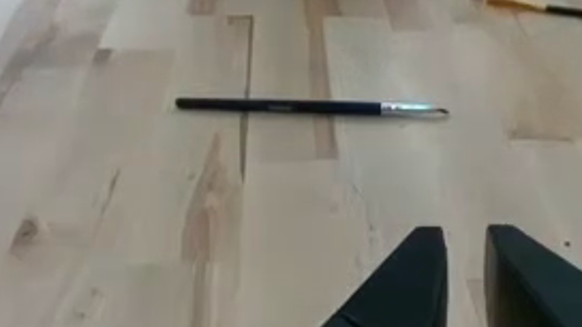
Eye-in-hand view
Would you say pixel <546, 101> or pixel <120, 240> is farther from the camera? pixel <546, 101>
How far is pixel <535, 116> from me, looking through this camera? 34.8 cm
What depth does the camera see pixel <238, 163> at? 32.5 cm
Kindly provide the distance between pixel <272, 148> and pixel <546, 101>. 15.1 cm
